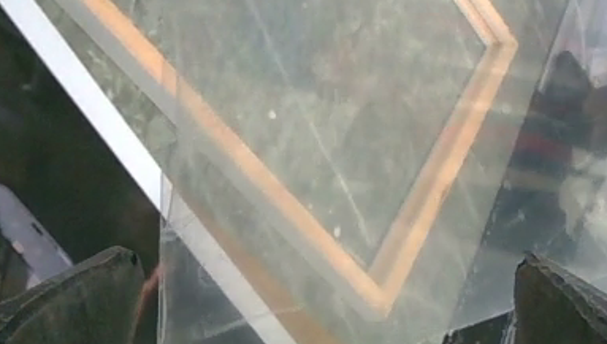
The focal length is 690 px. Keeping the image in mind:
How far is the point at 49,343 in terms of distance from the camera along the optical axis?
0.107m

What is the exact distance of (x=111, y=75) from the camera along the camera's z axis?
1.353 feet

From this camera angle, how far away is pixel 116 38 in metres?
0.418

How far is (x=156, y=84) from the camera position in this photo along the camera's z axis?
429mm

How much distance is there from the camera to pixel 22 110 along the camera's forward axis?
14.57 inches

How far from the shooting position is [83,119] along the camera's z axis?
1.280 ft

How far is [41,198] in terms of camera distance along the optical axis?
36.6 cm

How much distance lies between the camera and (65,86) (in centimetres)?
38.8

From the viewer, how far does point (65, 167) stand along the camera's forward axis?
37.8 cm
